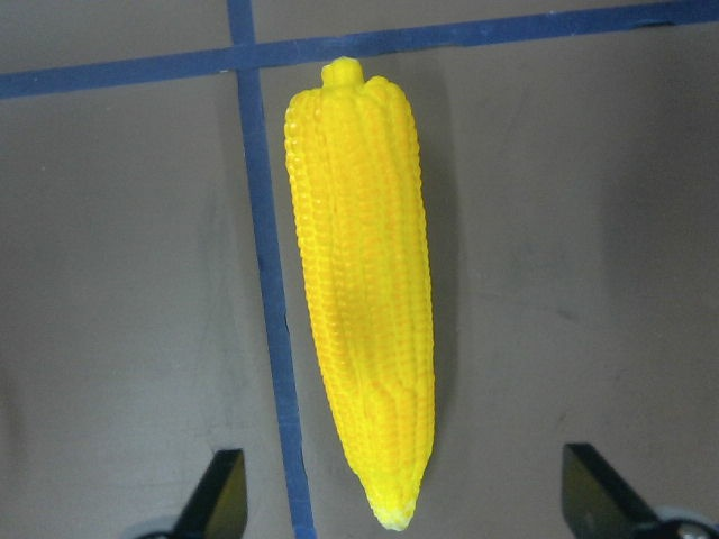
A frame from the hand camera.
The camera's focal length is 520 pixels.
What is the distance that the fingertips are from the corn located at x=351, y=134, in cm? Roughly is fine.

11

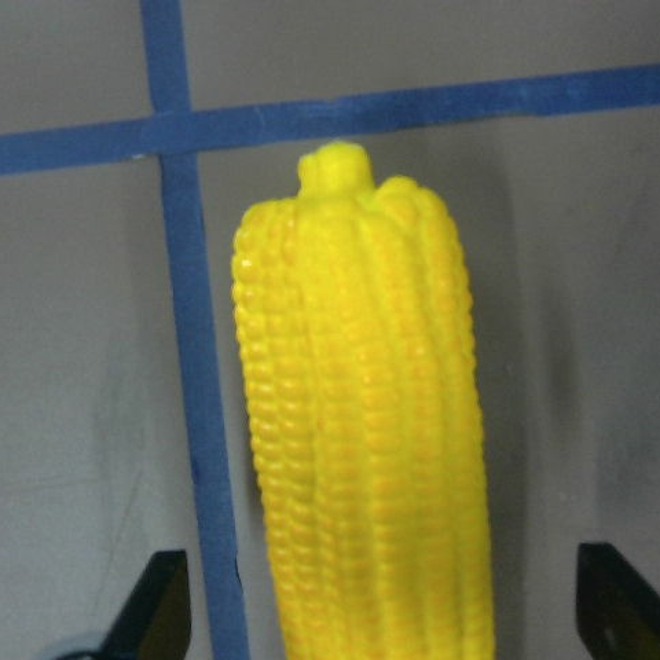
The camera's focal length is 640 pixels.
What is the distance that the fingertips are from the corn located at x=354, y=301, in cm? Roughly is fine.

8

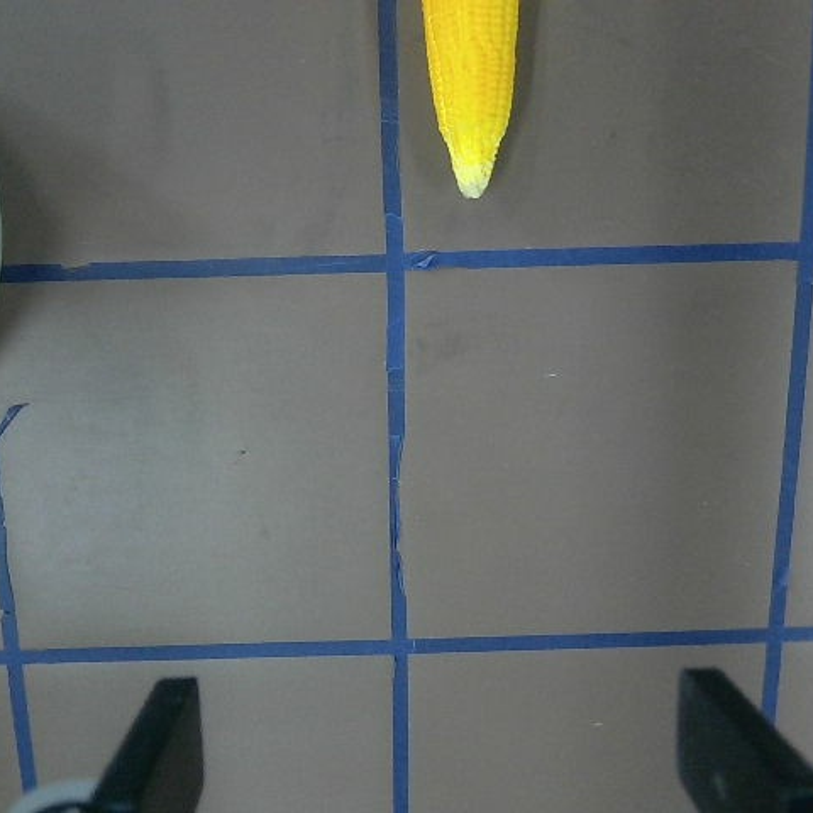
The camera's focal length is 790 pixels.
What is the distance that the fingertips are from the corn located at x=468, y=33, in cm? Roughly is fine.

33

